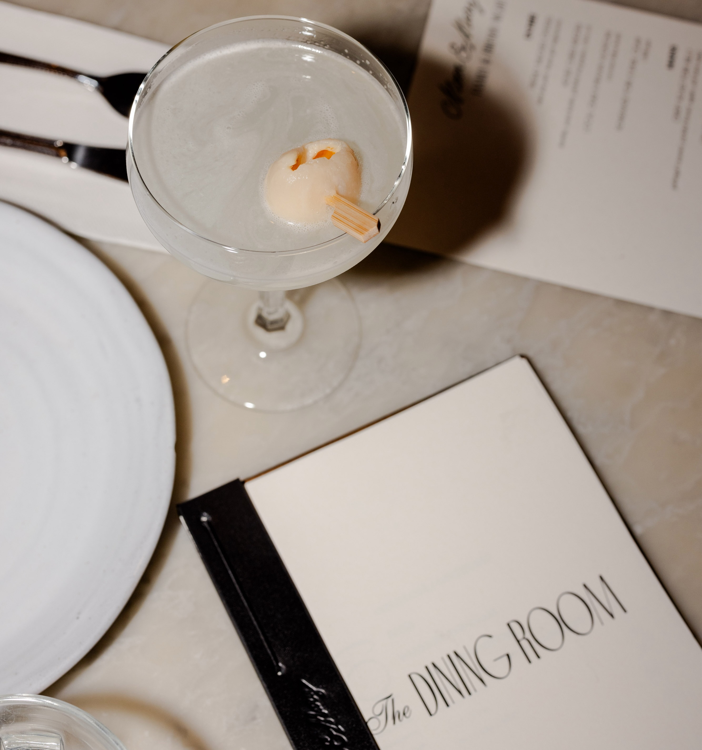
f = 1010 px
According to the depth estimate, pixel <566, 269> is 0.435m from the camera.
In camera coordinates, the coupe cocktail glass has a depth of 0.347m.
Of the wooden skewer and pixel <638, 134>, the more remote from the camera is pixel <638, 134>.
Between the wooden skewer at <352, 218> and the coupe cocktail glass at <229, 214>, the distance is 0.047m.
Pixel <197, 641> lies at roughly 0.384m from the camera.
